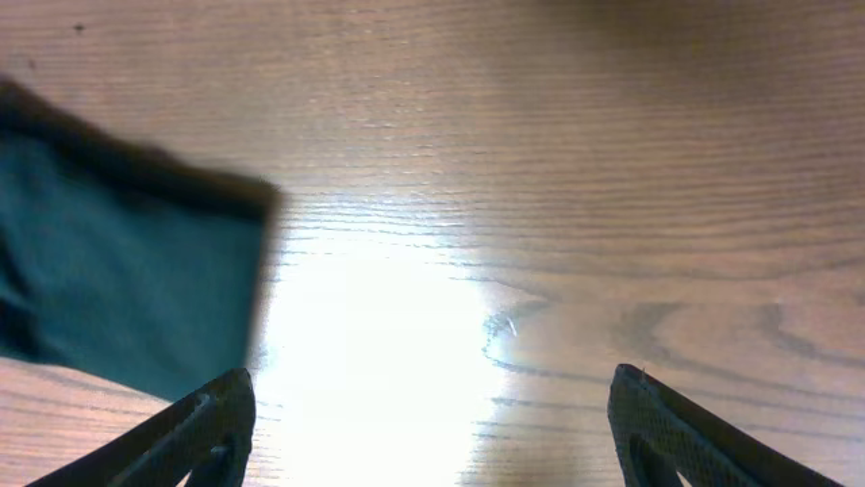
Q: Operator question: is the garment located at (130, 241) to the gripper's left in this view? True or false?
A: True.
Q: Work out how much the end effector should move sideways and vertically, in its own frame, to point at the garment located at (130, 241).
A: 18.8 cm to the left, 4.2 cm down.
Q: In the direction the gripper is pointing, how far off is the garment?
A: About 17.5 cm.
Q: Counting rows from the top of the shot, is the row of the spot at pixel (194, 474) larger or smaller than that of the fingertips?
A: Larger.
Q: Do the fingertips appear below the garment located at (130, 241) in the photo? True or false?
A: True.
